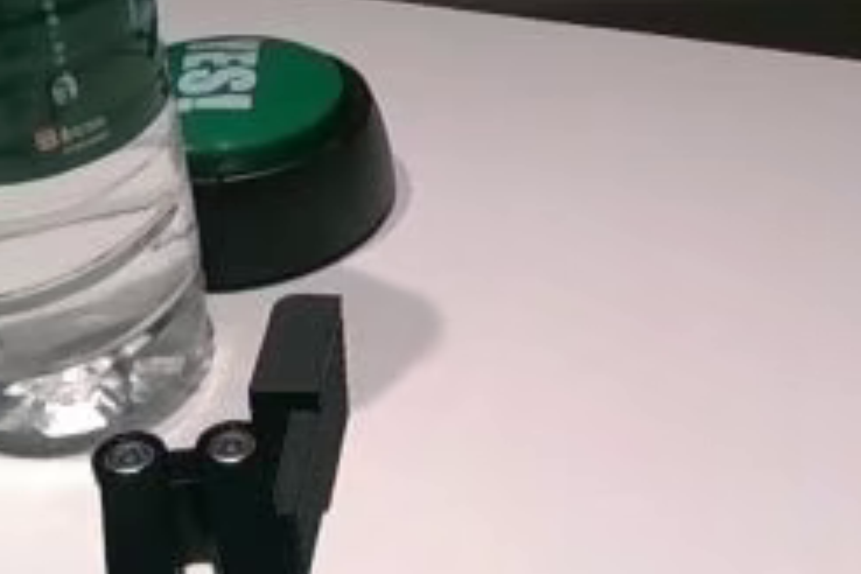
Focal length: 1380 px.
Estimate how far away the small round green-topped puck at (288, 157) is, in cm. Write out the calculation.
Real size ≈ 6.1 cm
Endpoints: (268, 40), (307, 268)
Size in pixels = √((307 − 268)² + (268 − 40)²) = 231 px
Distance from the camera = focal length × real size / size in pixels = 1380 × 6.1 / 231 = 36.4 cm
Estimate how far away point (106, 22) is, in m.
0.243
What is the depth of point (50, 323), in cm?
26.4
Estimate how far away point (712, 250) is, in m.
0.345
